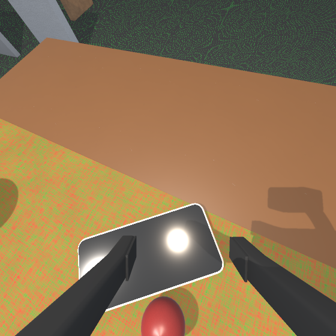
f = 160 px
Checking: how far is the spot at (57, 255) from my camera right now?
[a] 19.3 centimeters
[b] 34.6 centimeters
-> a
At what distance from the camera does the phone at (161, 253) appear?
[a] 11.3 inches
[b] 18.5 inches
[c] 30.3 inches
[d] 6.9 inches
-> d
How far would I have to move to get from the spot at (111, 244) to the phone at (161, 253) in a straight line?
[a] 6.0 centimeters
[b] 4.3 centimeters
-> a
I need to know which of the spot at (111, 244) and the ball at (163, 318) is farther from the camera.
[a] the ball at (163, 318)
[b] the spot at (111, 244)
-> b
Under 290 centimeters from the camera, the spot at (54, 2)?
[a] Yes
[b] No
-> a
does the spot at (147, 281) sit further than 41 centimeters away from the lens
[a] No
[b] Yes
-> a
